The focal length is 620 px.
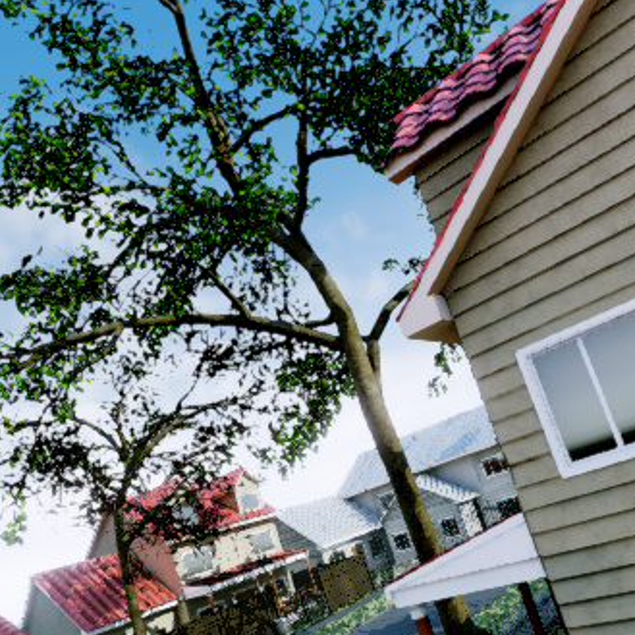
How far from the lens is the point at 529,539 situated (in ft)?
20.1

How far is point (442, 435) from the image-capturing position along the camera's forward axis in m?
46.4

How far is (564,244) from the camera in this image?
247 inches

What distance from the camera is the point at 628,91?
6.08 m

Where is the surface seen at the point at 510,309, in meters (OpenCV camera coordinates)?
(2.04, -0.04, 6.52)

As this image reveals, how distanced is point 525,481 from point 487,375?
120 cm

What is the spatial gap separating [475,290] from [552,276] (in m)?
0.82

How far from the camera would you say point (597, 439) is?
589cm

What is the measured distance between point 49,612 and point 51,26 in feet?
80.8

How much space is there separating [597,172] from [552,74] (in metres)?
1.06

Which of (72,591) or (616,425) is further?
(72,591)

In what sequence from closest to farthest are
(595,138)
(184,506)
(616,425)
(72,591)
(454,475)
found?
(616,425)
(595,138)
(72,591)
(184,506)
(454,475)

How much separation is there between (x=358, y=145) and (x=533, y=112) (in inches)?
559

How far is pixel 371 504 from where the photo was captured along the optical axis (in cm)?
4651

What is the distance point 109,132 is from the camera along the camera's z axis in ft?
74.7

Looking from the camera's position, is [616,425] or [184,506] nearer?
[616,425]

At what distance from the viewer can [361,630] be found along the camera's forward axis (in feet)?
80.6

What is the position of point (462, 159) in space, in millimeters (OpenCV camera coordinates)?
(1704, -1755, 7553)

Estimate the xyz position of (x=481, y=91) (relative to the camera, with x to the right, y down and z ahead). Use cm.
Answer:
(181, -237, 722)

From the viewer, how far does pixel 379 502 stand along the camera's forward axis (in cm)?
4610

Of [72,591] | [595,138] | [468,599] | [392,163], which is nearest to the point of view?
[595,138]

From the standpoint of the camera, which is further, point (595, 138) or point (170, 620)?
point (170, 620)

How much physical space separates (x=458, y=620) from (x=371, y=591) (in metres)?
19.4
